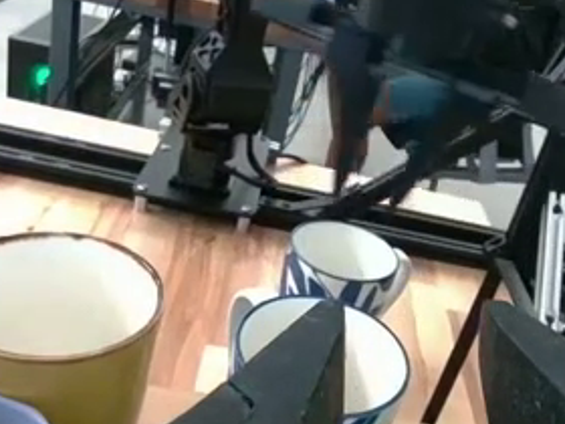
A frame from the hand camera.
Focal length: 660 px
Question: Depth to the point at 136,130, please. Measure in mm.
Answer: 861

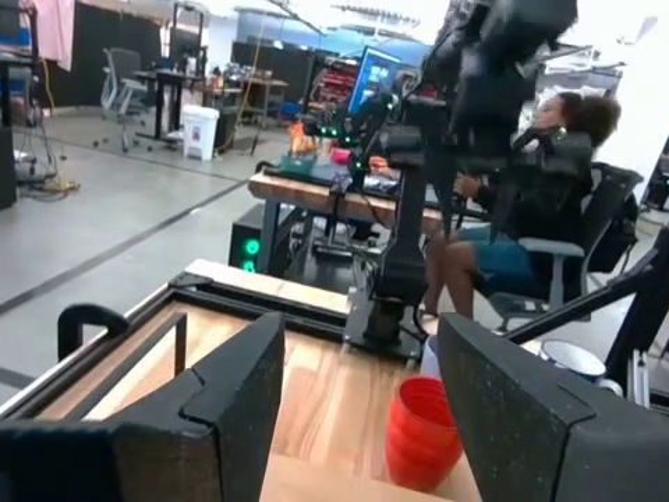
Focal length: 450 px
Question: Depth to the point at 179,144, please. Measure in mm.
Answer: 6244

